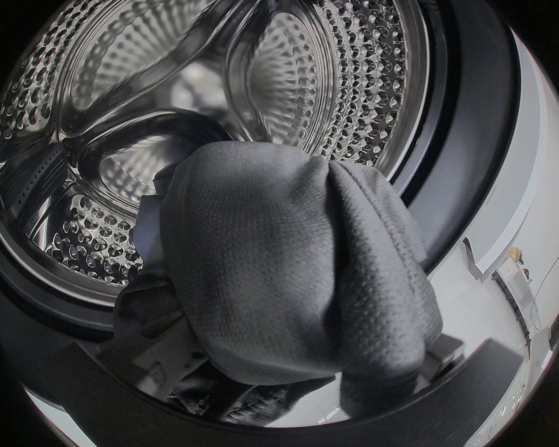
(1) Looking at this photo, is pixel (x=364, y=104) or pixel (x=180, y=118) farther from where the picture was taken?
Solution: pixel (x=364, y=104)
(2) Am I right that pixel (x=158, y=161) is closer to the camera than pixel (x=279, y=122), or not?
Solution: yes
(3) How far does the camera sit from pixel (x=345, y=102) in cm? Leave out the unit.
Solution: 22.0
(4) i need the depth for pixel (x=165, y=185)
Answer in cm. Leave out the unit.
Solution: 21.2
(5) Depth to pixel (x=321, y=138), please. Answer in cm. Leave out the unit.
Solution: 29.3
